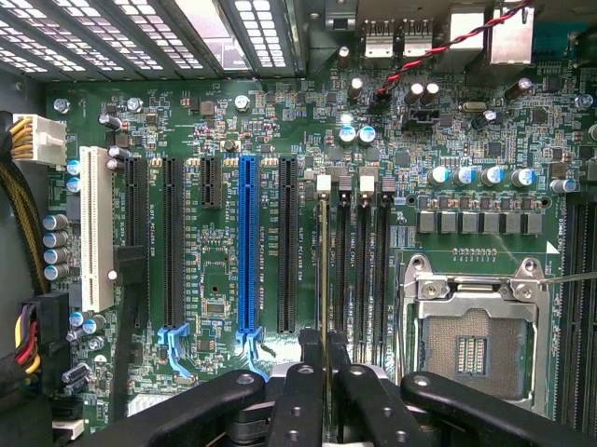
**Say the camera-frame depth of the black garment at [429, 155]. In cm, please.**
not in the image

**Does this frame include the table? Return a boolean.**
false

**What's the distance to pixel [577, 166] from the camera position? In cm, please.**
around 18.3 cm

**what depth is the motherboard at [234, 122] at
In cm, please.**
around 19.6 cm

